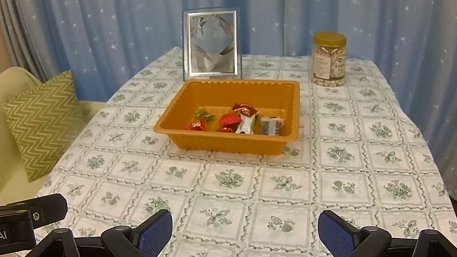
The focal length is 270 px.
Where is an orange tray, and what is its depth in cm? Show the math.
Location: (292, 104)
Edges: (161, 115), (299, 118)
Apparent size = √((299 - 161)² + (118 - 115)²) = 138 px
Physical size ≈ 27.7 cm
Depth = focal length × physical size / apparent size = 270 × 27.7 / 138 = 54.2 cm
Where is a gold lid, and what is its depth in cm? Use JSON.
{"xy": [330, 39], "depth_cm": 66.0}
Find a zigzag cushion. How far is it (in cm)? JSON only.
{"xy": [43, 122], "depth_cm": 93.6}
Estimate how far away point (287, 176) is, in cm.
47.6
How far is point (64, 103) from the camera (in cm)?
98.2
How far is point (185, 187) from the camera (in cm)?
46.9
